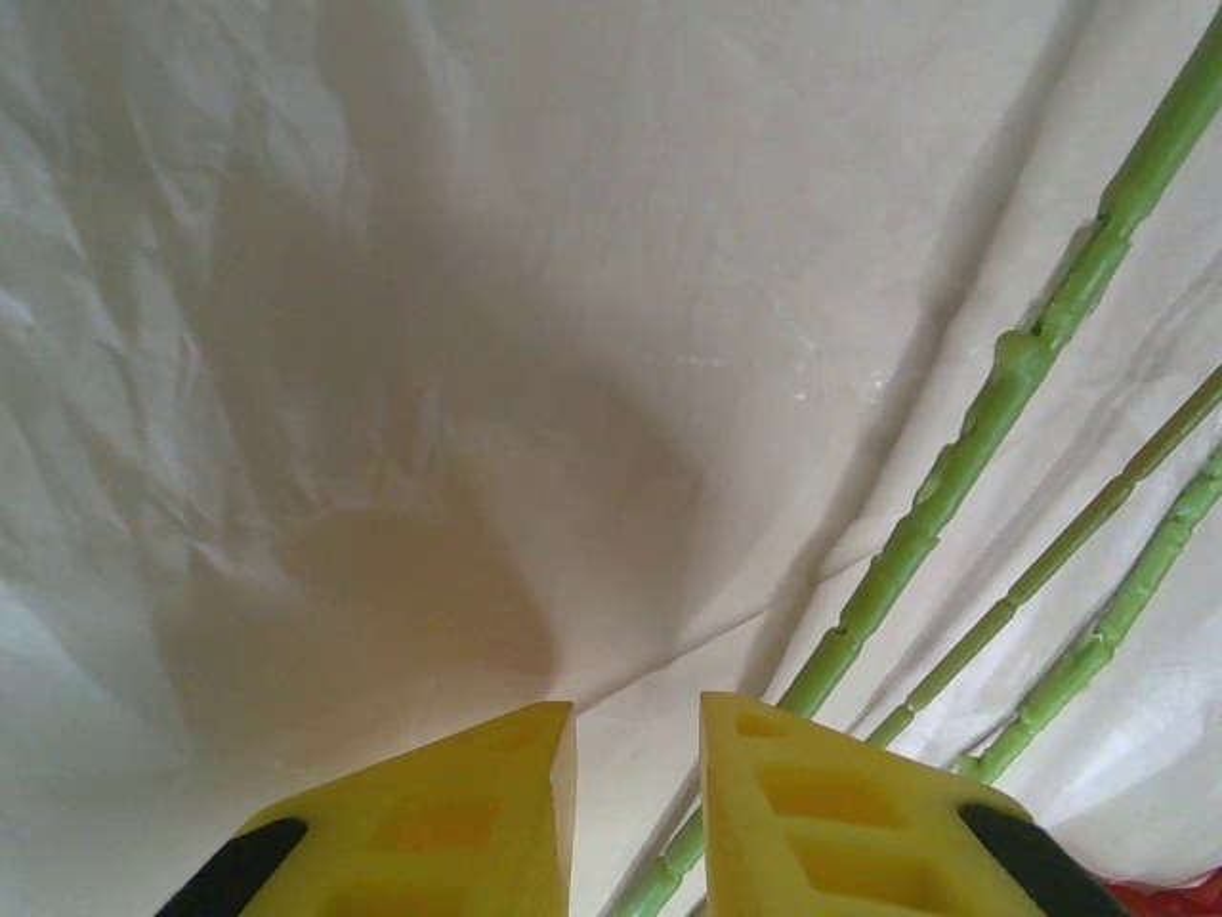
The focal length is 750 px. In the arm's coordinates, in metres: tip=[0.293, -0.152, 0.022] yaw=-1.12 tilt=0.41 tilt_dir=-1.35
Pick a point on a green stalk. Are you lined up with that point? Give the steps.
Green stalk: pixel (1096, 249)
Going straight down, the gripper lands at: (602, 677)
Offset right in the picture ≈ 0.069 m
Offset up in the picture ≈ 0.051 m
Picture right, in the arm's axes = (cos(yaw), sin(yaw)) = (cos(-1.12), sin(-1.12)) = (0.436, -0.900)
Picture up, in the arm's axes = (-sin(yaw), cos(yaw)) = (0.900, 0.436)
Move = offset right × picture right + offset up × picture up = 0.069 × (0.436, -0.900) + 0.051 × (0.900, 0.436) = (0.076, -0.040) m
New position = tip + move = (0.293, -0.152) + (0.076, -0.040) = (0.369, -0.192) m
Length of the move = √(0.076² + (-0.040)²) = 0.086 m
Lined up (within 0.02 m)? 0.086 ≥ 0.02, so no
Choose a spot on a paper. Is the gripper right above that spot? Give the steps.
Paper: pixel (468, 354)
Going straight down, the gripper lands at: (602, 677)
Offset right in the picture ≈ -0.013 m
Offset up in the picture ≈ 0.049 m
Picture right, in the arm's axes = (cos(yaw), sin(yaw)) = (cos(-1.12), sin(-1.12)) = (0.436, -0.900)
Picture up, in the arm's axes = (-sin(yaw), cos(yaw)) = (0.900, 0.436)
Move = offset right × picture right + offset up × picture up = -0.013 × (0.436, -0.900) + 0.049 × (0.900, 0.436) = (0.038, 0.033) m
New position = tip + move = (0.293, -0.152) + (0.038, 0.033) = (0.331, -0.119) m
Length of the move = √(0.038² + 0.033²) = 0.050 m
Lined up (within 0.02 m)? 0.050 ≥ 0.02, so no
